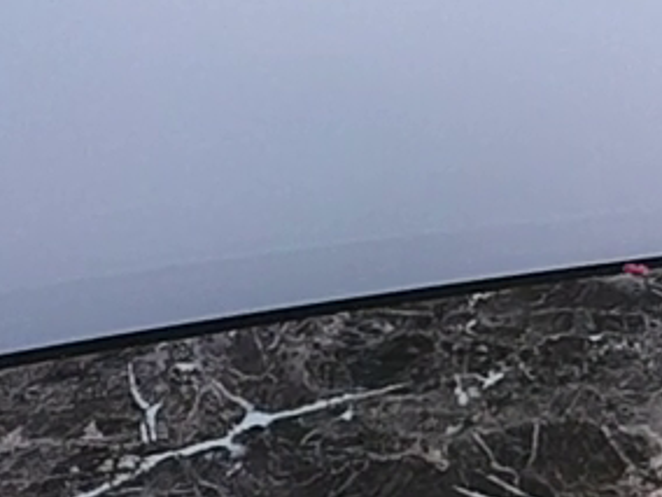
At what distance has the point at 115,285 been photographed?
55.2cm

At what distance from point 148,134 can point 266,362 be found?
0.170m

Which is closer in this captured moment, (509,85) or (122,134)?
(122,134)

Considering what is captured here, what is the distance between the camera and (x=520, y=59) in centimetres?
53.6

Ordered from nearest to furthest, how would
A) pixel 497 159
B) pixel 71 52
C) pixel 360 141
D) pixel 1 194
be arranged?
pixel 71 52 < pixel 1 194 < pixel 360 141 < pixel 497 159

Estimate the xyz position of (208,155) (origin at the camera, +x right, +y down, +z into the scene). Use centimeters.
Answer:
(-8.0, -6.1, 51.8)

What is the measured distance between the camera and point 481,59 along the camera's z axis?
52.9cm

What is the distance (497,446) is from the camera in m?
0.480

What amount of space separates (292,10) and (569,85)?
0.699 ft

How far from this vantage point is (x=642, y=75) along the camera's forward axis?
567 mm

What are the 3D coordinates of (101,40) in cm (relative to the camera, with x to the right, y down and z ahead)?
(-13.7, -12.3, 45.4)

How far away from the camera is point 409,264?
0.615m

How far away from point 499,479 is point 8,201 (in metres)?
0.357

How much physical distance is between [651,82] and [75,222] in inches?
16.90

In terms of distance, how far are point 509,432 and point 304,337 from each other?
158mm

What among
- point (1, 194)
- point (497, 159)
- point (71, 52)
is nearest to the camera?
point (71, 52)

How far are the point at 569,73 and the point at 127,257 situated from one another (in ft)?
1.103

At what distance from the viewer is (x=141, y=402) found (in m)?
0.503

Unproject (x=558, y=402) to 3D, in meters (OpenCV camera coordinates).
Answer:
(0.151, 0.102, 0.512)

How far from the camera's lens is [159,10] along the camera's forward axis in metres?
0.453

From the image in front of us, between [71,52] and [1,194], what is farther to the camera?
[1,194]

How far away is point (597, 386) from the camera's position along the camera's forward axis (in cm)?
52.6

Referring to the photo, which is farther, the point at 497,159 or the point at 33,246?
the point at 497,159
